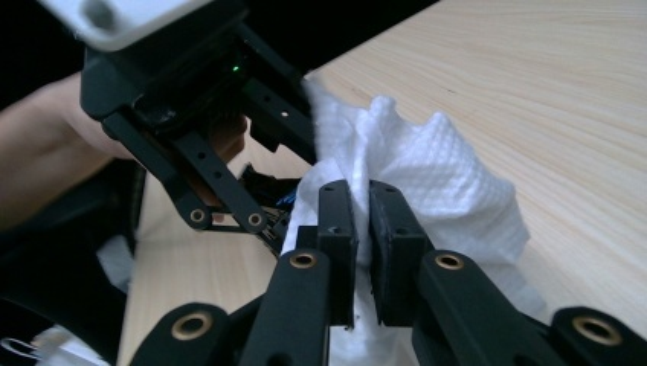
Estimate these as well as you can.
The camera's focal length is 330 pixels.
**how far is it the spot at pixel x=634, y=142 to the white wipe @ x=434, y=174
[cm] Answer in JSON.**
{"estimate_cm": 18.0}

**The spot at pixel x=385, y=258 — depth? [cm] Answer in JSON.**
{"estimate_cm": 7.3}

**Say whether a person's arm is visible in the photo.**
Yes, on the left.

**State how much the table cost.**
Can't tell from the photo.

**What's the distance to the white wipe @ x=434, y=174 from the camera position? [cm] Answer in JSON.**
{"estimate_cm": 10.8}

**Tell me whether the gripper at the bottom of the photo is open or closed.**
It is closed on a white cloth, with its jaws nearly together.

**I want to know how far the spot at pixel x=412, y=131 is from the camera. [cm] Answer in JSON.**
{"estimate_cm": 12.9}

